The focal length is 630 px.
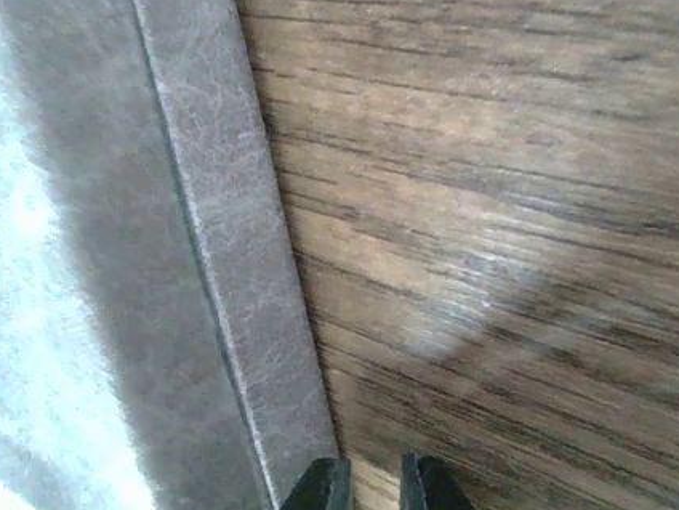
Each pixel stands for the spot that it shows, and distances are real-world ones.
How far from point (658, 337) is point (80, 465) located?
0.073 metres

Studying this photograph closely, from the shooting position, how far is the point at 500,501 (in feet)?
0.285

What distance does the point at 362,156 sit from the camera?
0.266ft

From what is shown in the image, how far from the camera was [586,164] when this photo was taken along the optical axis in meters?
0.063

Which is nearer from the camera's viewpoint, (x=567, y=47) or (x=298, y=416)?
(x=567, y=47)

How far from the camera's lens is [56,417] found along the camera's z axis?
0.268 ft

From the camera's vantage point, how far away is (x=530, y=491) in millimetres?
83

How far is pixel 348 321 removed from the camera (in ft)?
0.306

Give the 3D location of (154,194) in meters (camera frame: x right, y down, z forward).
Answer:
(-0.022, -0.007, 0.074)

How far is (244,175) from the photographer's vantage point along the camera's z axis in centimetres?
8.3

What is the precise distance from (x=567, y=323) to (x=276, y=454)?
0.149 ft

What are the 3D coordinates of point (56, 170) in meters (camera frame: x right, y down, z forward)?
(-0.030, -0.009, 0.067)

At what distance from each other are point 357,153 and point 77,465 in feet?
0.183

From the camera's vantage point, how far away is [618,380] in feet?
0.227

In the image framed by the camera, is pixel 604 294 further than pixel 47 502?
No

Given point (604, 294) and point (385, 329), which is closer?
point (604, 294)

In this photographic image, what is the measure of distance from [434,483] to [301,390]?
2.5 centimetres

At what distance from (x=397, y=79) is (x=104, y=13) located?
0.033 m

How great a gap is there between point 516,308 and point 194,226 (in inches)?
1.60

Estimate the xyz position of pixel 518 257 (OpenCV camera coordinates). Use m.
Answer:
(0.021, 0.000, 0.072)

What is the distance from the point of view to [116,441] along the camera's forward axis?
0.076m
